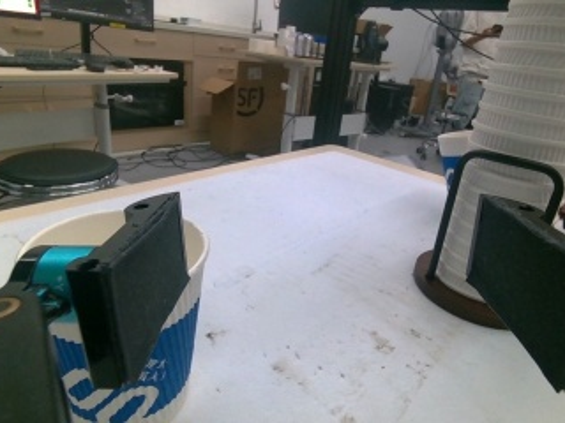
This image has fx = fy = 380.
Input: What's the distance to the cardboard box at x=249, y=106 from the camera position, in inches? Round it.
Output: Maybe 104 inches.
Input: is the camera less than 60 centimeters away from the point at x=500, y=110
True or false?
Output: true
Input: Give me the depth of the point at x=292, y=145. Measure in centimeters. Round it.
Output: It's roughly 253 centimeters from the lens.
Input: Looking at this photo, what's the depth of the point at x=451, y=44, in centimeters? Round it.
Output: The point at x=451, y=44 sits about 368 centimeters away.
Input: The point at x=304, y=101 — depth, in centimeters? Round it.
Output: Its depth is about 246 centimeters.
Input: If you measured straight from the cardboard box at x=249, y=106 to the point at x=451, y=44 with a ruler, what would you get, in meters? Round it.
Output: I'd say 2.33 meters.
